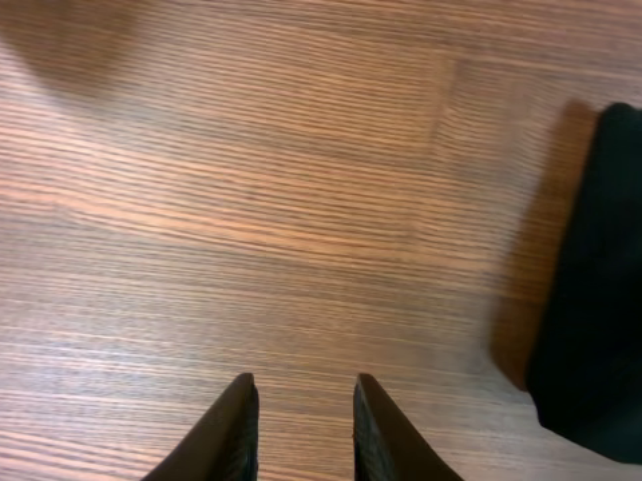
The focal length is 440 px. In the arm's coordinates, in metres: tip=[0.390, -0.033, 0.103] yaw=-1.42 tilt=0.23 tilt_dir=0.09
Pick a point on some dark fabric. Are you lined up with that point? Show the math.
Dark fabric: pixel (631, 378)
Where the gripper would land: (304, 258)
Offset right in the picture ≈ 0.145 m
Offset up in the picture ≈ -0.047 m
Picture right, in the arm's axes = (cos(yaw), sin(yaw)) = (cos(-1.42), sin(-1.42)) = (0.150, -0.989)
Picture up, in the arm's axes = (-sin(yaw), cos(yaw)) = (0.989, 0.150)
Move = offset right * picture right + offset up * picture up = 0.145 * (0.150, -0.989) + (-0.047) * (0.989, 0.150) = (-0.025, -0.150) m
Goal = tip + move = (0.390, -0.033) + (-0.025, -0.150) = (0.365, -0.183) m
Distance to move = sqrt((-0.025)^2 + (-0.150)^2) = 0.152 m
Lined up (within 0.02 m)? 0.152 >= 0.02, so no
